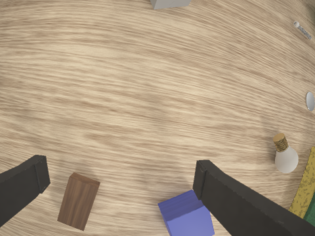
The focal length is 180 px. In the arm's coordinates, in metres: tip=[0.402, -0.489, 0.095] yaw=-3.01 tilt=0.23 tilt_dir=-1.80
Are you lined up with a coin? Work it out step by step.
Coin: at (310, 101)
Where the gripper would land: (119, 165)
Gap right in the image: about 0.238 m
Gap up in the image: about 0.065 m
Image right, in the arm's axes = (cos(yaw), sin(yaw)) = (cos(-3.01), sin(-3.01)) = (-0.991, -0.131)
Image up, in the arm's axes = (-sin(yaw), cos(yaw)) = (0.131, -0.991)
Move = gap right * image right + gap up * image up = 0.238 * (-0.991, -0.131) + 0.065 * (0.131, -0.991) = (-0.227, -0.096) m
Target = tip + move = (0.402, -0.489) + (-0.227, -0.096) = (0.175, -0.585) m
Length of the move = sqrt((-0.227)^2 + (-0.096)^2) = 0.246 m
Lined up (within 0.02 m)? 0.246 >= 0.02, so no
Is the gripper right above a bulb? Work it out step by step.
Bulb: at (285, 155)
Where the gripper would land: (119, 165)
Gap right in the image: about 0.156 m
Gap up in the image: about 0.005 m
Image right, in the arm's axes = (cos(yaw), sin(yaw)) = (cos(-3.01), sin(-3.01)) = (-0.991, -0.131)
Image up, in the arm's axes = (-sin(yaw), cos(yaw)) = (0.131, -0.991)
Move = gap right * image right + gap up * image up = 0.156 * (-0.991, -0.131) + 0.005 * (0.131, -0.991) = (-0.154, -0.025) m
Target = tip + move = (0.402, -0.489) + (-0.154, -0.025) = (0.248, -0.514) m
Length of the move = sqrt((-0.154)^2 + (-0.025)^2) = 0.156 m
Lined up (within 0.02 m)? 0.156 >= 0.02, so no
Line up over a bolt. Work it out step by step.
Bolt: at (301, 29)
Where the gripper would land: (119, 165)
Gap right in the image: about 0.243 m
Gap up in the image: about 0.169 m
Image right, in the arm's axes = (cos(yaw), sin(yaw)) = (cos(-3.01), sin(-3.01)) = (-0.991, -0.131)
Image up, in the arm's axes = (-sin(yaw), cos(yaw)) = (0.131, -0.991)
Move = gap right * image right + gap up * image up = 0.243 * (-0.991, -0.131) + 0.169 * (0.131, -0.991) = (-0.219, -0.199) m
Target = tip + move = (0.402, -0.489) + (-0.219, -0.199) = (0.183, -0.688) m
Length of the move = sqrt((-0.219)^2 + (-0.199)^2) = 0.296 m
Lined up to begin with (within 0.02 m)? 0.296 >= 0.02, so no
